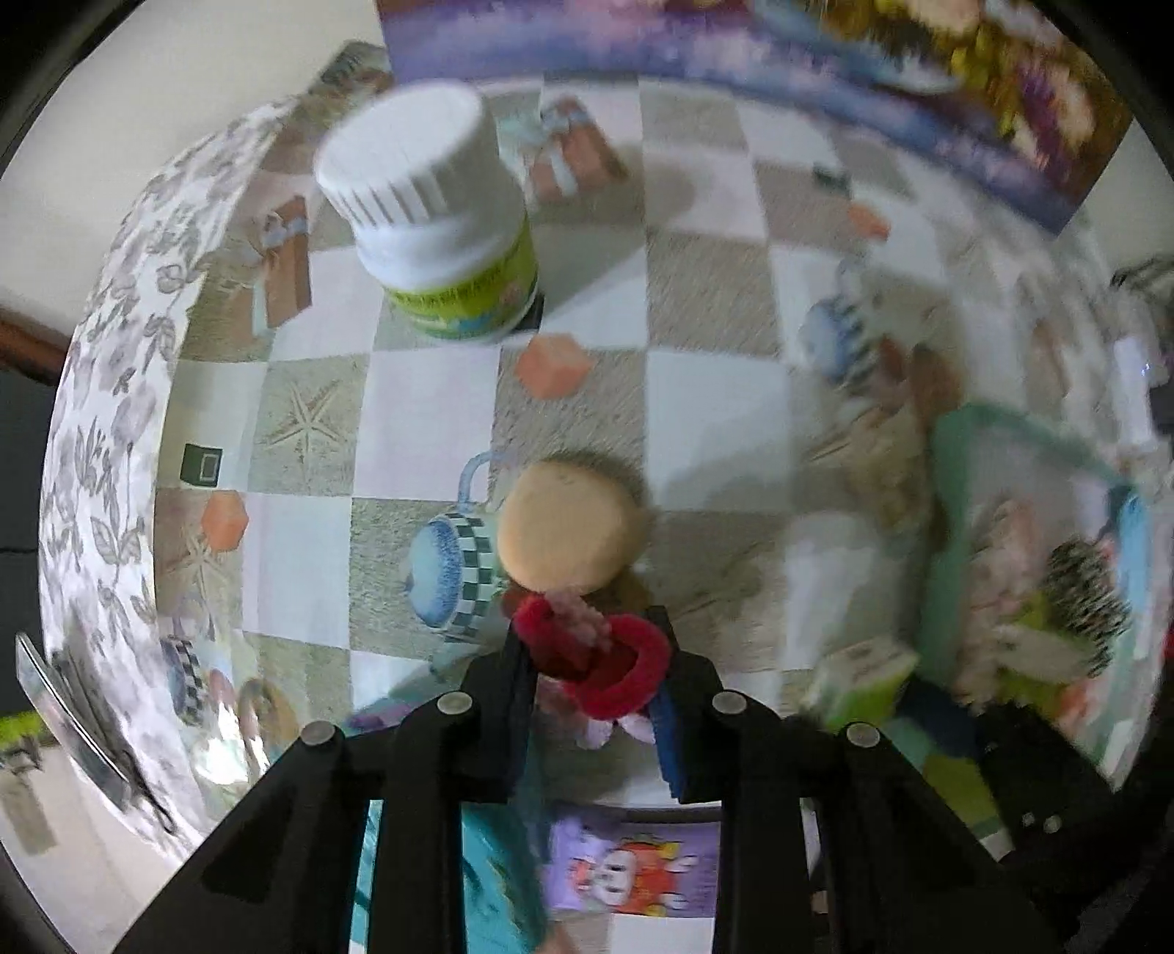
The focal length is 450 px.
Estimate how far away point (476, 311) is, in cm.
14.7
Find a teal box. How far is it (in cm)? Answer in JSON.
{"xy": [487, 873], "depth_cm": 8.1}
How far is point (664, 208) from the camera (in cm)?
18.5
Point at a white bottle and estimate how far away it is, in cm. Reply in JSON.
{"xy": [439, 219], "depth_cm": 10.0}
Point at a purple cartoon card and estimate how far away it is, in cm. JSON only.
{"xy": [630, 869], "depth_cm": 14.4}
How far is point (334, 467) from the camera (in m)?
0.178
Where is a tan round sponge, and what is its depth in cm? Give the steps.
Pixel: (565, 525)
Edge pixels: (498, 524), (642, 531)
Apparent size = sqrt((642 - 498)^2 + (531 - 524)^2) = 144 px
Physical size: about 5.3 cm
Distance = focal length * physical size / apparent size = 450 * 5.3 / 144 = 16.6 cm
